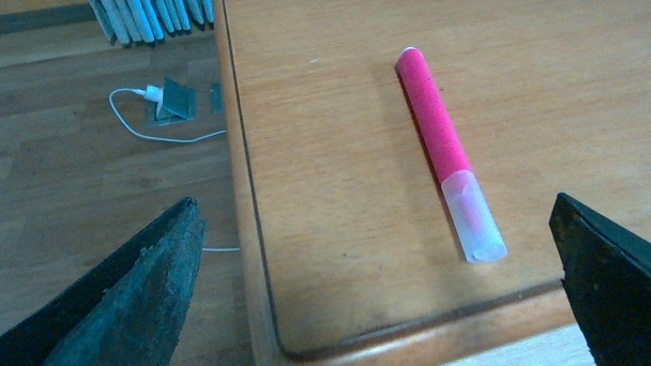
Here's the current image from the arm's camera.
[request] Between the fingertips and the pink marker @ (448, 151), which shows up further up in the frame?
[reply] The pink marker @ (448, 151).
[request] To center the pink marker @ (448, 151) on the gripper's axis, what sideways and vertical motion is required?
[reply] 4.6 cm right; 3.8 cm down.
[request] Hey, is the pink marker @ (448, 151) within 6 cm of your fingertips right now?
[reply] No.
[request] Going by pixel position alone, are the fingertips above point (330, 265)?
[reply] Yes.
